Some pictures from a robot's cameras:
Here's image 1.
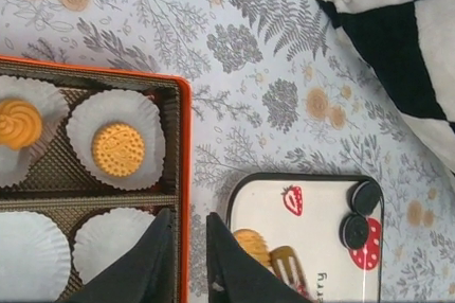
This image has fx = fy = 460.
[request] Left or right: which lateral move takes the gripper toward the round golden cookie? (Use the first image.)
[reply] left
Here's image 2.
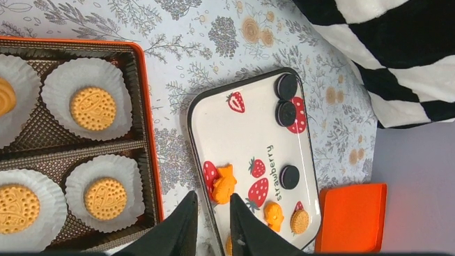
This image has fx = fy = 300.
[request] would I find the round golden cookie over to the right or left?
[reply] left
